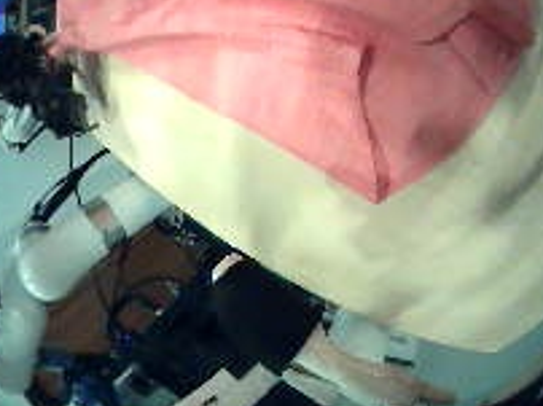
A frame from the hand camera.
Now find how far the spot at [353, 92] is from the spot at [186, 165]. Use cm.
around 20.7 cm

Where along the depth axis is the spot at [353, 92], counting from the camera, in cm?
around 10.6 cm

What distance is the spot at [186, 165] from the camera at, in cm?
around 23.8 cm

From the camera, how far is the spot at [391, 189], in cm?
around 14.0 cm

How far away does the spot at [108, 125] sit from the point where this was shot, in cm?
around 28.6 cm

